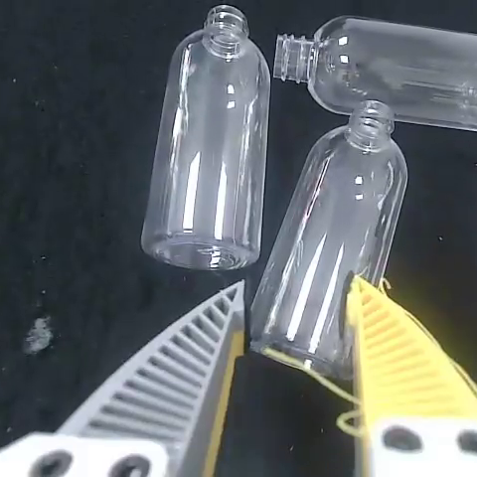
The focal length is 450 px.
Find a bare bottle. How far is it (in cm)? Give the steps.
Position in the image: (336, 233)
Endpoints: (285, 215), (389, 250)
Span in pixels = √((389 − 285)² + (250 − 215)²) = 110 px
Physical span ≈ 4.2 cm
Distance = focal length × physical span ÷ span in pixels = 450 × 4.2 ÷ 110 = 17.2 cm
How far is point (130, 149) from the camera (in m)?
0.198
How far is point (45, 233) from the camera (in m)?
0.179
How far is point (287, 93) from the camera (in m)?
0.223
